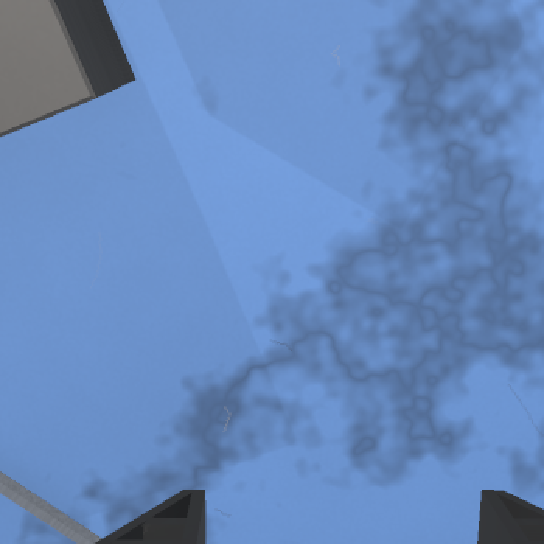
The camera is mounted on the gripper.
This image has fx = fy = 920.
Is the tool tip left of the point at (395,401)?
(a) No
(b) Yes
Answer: b
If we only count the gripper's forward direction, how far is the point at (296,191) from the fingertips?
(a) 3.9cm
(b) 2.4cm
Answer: a
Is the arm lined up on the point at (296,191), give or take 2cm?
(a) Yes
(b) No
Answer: b
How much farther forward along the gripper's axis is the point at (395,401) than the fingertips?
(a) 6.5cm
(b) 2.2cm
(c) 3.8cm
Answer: c
